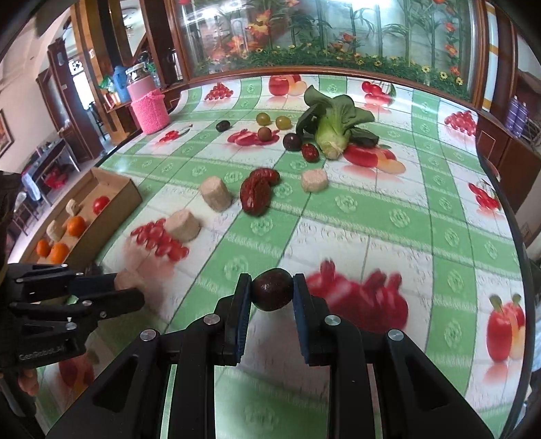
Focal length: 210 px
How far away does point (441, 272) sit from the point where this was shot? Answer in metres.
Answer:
0.137
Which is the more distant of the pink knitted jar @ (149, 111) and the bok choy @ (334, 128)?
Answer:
pink knitted jar
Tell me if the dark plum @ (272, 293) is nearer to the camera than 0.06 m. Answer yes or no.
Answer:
no
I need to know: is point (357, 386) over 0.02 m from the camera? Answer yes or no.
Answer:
yes
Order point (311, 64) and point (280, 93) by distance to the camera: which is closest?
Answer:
point (280, 93)
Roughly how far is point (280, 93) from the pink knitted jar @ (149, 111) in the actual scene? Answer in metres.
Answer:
0.302
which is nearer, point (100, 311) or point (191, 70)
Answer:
point (100, 311)
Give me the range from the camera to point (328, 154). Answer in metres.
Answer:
0.243
